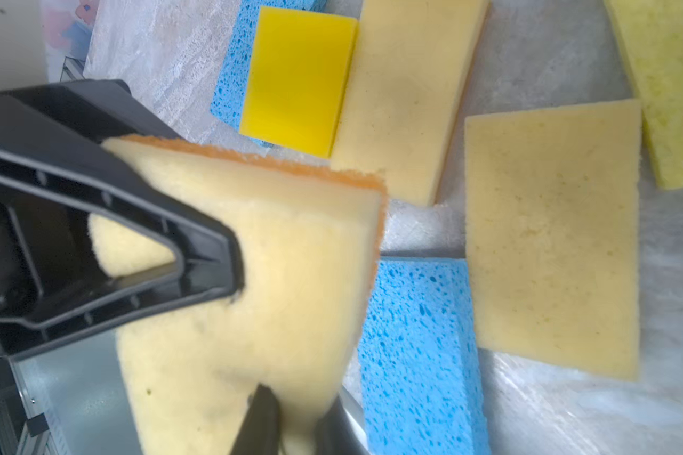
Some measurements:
Give the fingertip-relative position of the tan sponge located at (297, 269), gripper frame.
Answer: For the tool tip to get to the tan sponge located at (297, 269), move it 0.1cm right, 4.3cm up and 0.5cm back.
